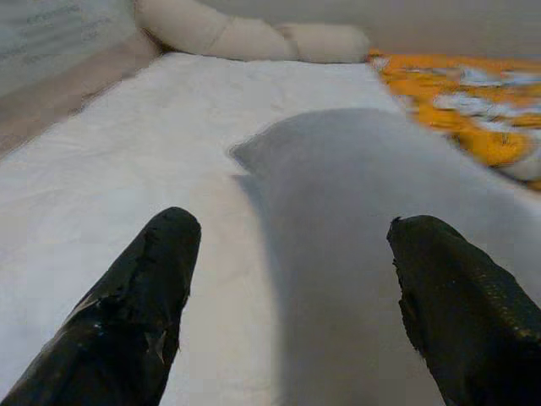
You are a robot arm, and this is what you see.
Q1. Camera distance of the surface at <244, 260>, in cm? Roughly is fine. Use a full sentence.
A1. The image puts the surface at <244, 260> at a depth of 39 centimetres.

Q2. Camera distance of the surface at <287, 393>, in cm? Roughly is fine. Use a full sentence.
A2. The image puts the surface at <287, 393> at a depth of 28 centimetres.

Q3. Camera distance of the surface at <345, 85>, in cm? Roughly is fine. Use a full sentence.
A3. The image puts the surface at <345, 85> at a depth of 90 centimetres.

